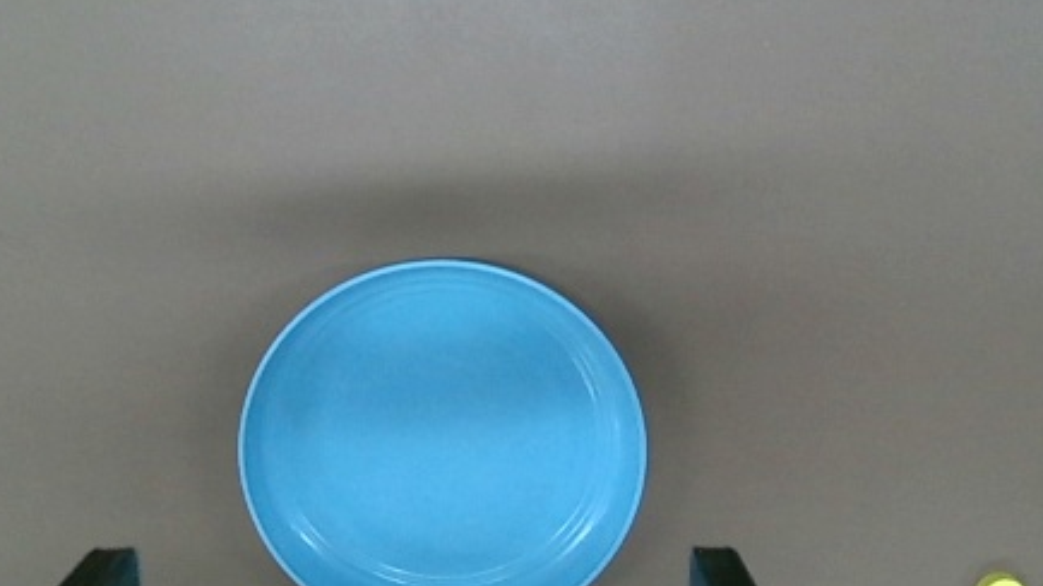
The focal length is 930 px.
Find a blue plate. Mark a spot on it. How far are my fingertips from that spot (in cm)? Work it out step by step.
Where the fingertips would meet: pixel (417, 569), depth ≈ 16.4 cm
Blue plate: pixel (445, 423), depth ≈ 46.7 cm
Forward = object depth - fingertip depth = 46.7 - 16.4 = 30.3 cm
Right of the fingertips ≈ -0.5 cm
Down from the fingertips ≈ 4.1 cm
Distance = √(forward² + right² + down²) = √(30.3² + (-0.5)² + 4.1²) = 30.6 cm
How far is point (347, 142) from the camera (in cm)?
44.9
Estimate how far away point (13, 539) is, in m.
0.48
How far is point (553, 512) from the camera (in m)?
0.47
